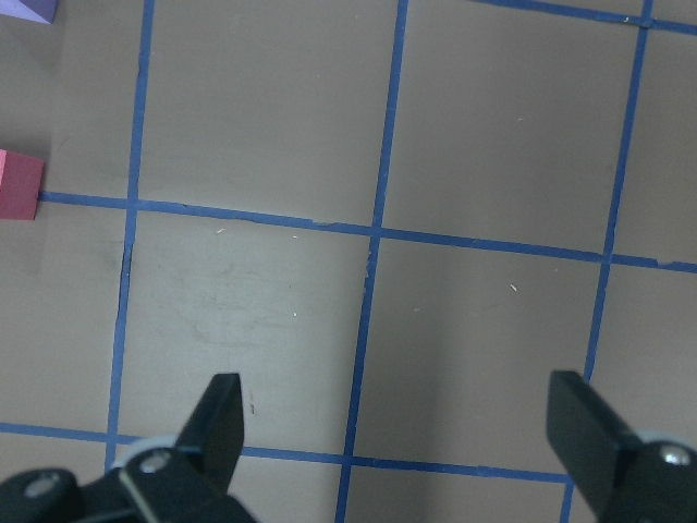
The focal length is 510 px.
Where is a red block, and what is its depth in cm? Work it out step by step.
Pixel: (20, 185)
Edges: (22, 154), (22, 219)
Size in the image = 219 - 154 = 65 px
Physical size ≈ 6.1 cm
Depth = focal length * physical size / size in the image = 510 * 6.1 / 65 = 47.9 cm
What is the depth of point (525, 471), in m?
0.538
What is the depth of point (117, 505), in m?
0.093
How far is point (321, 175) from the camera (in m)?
0.502
